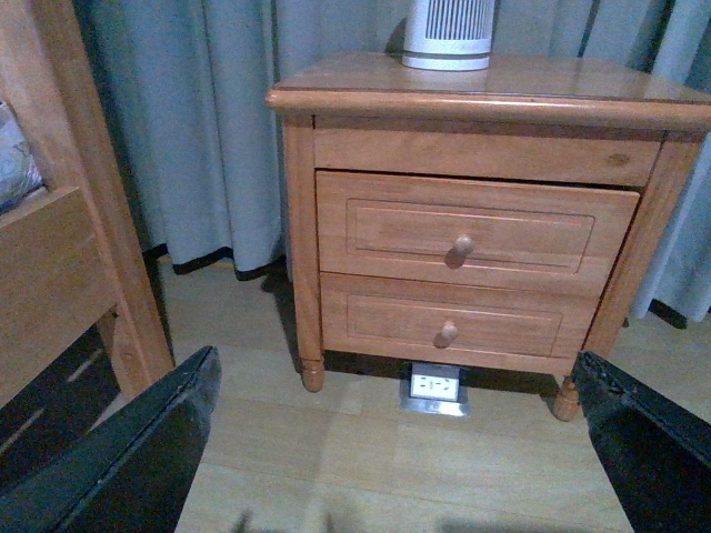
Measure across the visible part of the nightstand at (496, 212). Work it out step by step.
Real span ≈ 44.6 cm
Edges: (290, 225), (675, 201)
Apparent span = √((675 - 290)² + (225 - 201)²) = 386 px
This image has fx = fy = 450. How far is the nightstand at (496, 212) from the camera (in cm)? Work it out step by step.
Depth = focal length · real span / apparent span = 450 · 44.6 / 386 = 52.0 cm
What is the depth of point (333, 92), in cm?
47.4
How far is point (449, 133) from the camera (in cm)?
48.2
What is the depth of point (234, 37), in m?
0.762
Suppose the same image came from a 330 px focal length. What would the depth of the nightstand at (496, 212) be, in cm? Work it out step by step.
Depth = focal length · real span / apparent span = 330 · 44.6 / 386 = 38.1 cm
